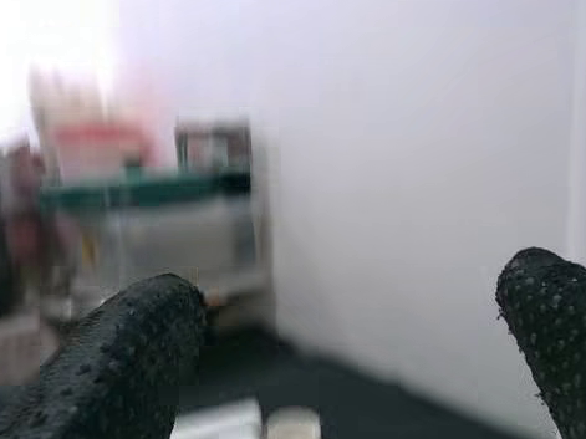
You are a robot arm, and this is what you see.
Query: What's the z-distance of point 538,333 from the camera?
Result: 8.3 cm
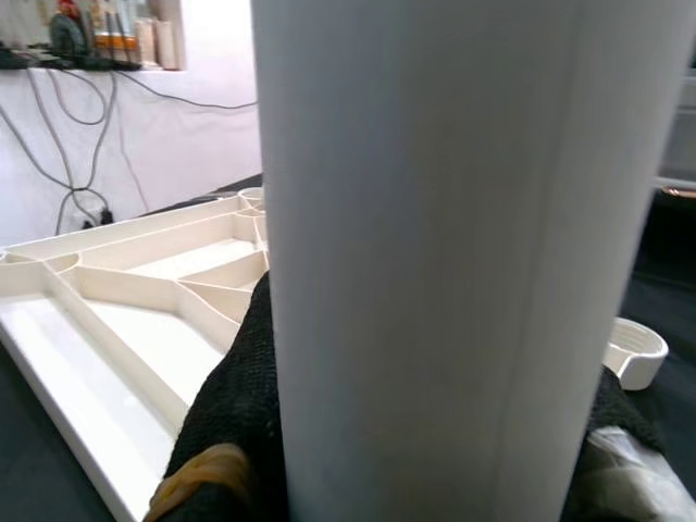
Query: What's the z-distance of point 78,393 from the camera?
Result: 24.1 cm
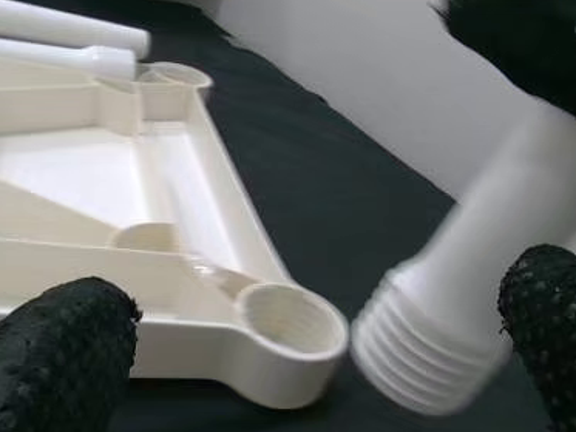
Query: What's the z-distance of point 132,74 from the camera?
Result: 54.6 cm
